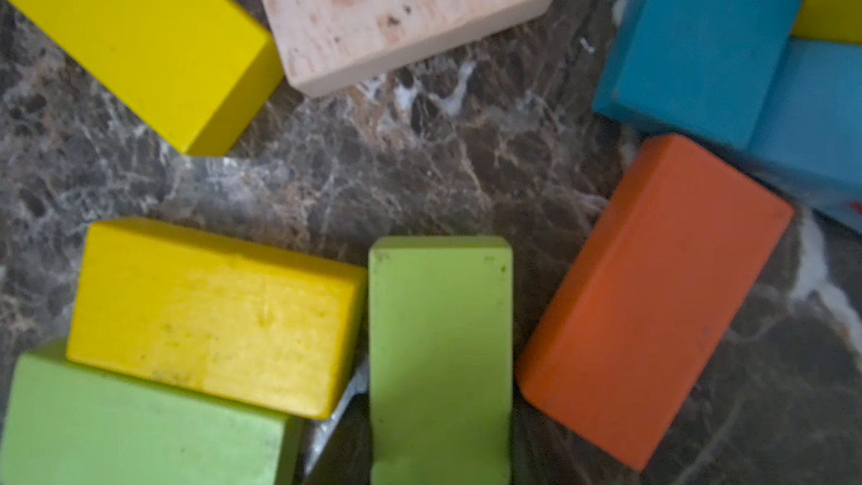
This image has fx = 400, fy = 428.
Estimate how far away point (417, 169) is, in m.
0.098
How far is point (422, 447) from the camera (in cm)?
8.3
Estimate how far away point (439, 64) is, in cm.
9.7
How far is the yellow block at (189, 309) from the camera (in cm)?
8.6
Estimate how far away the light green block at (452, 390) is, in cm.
8.1
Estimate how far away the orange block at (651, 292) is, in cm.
7.8
